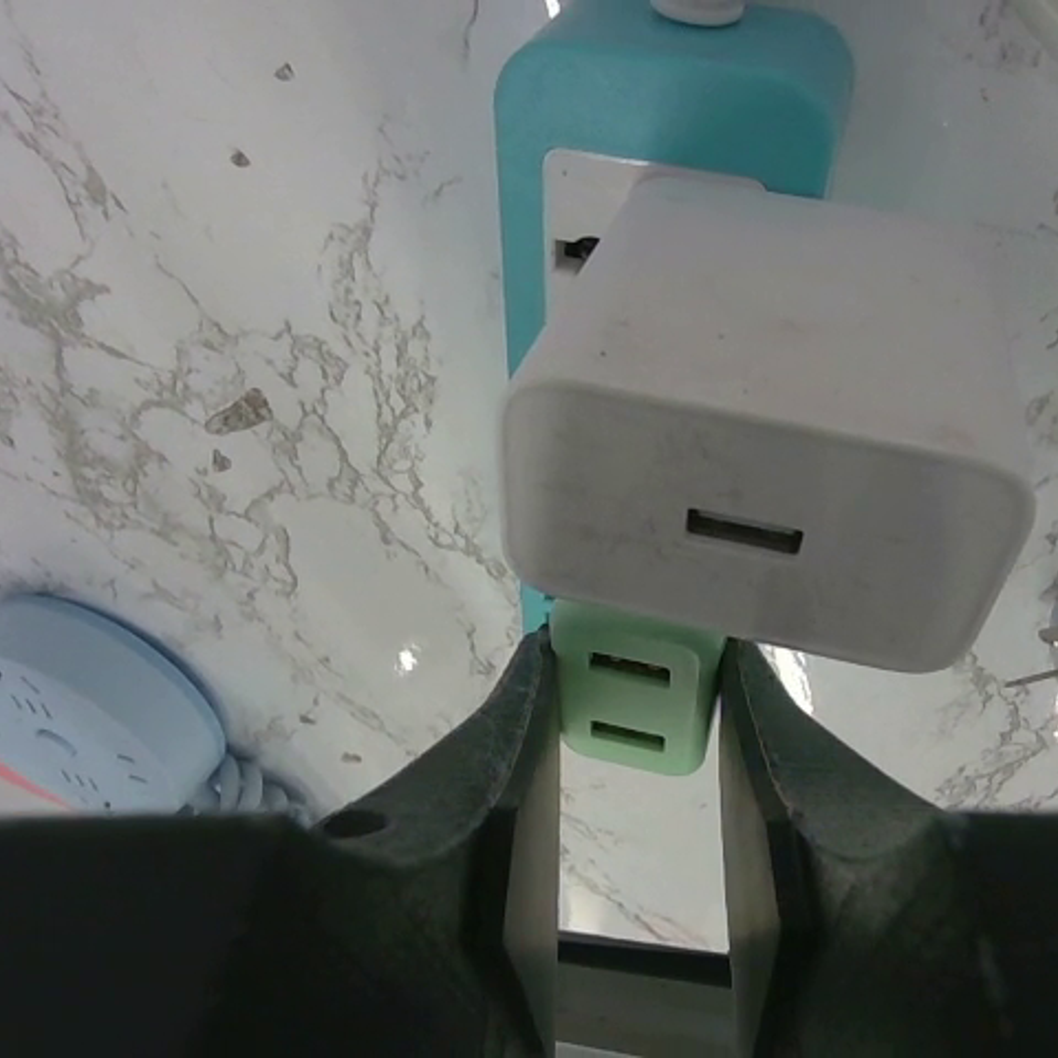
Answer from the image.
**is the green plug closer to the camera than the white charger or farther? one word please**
Farther

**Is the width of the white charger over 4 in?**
No

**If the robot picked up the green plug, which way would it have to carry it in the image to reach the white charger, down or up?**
Up

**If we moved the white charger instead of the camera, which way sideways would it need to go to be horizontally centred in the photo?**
Left

